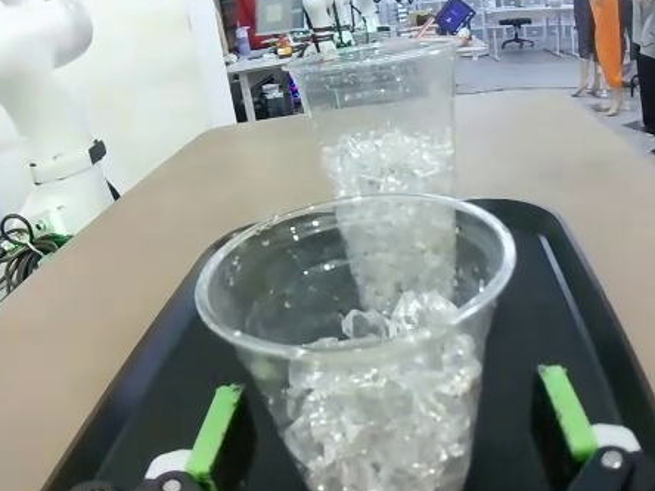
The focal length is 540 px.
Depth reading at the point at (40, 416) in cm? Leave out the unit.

25.9

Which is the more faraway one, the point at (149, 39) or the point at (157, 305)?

point at (149, 39)

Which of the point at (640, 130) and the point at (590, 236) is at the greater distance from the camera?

point at (640, 130)

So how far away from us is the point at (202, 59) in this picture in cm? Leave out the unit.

172.5

